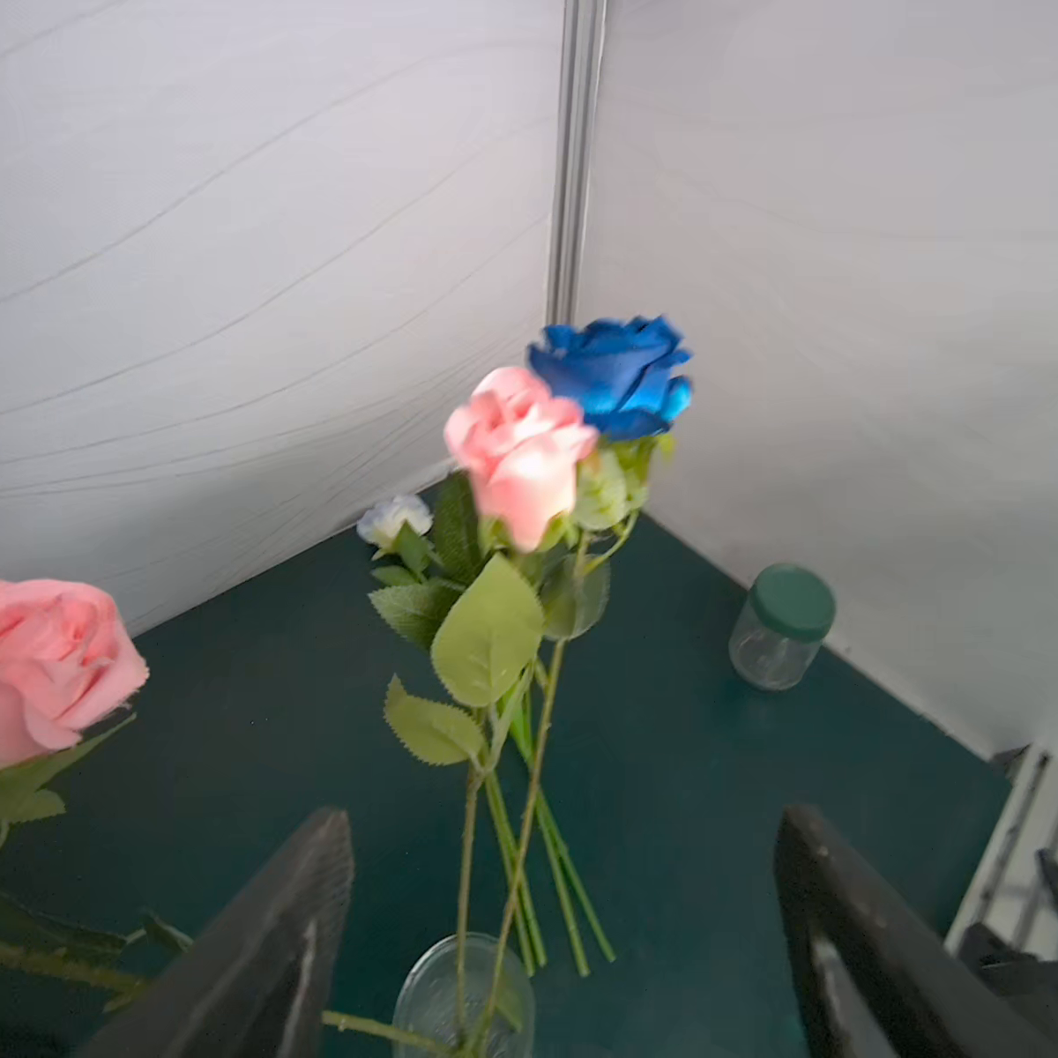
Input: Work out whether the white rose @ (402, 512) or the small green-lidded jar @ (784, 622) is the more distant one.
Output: The white rose.
